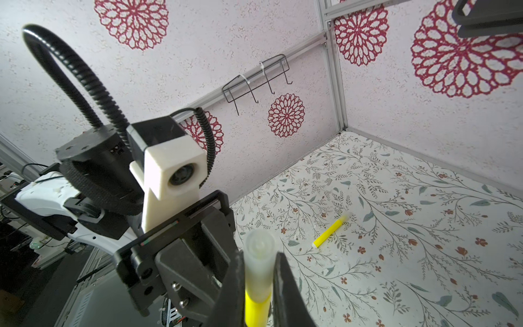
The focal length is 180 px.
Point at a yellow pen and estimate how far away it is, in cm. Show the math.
Pixel: (338, 223)
Opposite edges: (313, 247), (349, 212)
Apparent span = √((349 − 313)² + (247 − 212)²) = 50 px
True span ≈ 14.0 cm
Depth = focal length × true span / apparent span = 180 × 14.0 / 50 = 50.4 cm
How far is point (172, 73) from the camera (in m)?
0.571
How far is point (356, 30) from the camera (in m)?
0.584
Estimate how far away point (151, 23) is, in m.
0.509
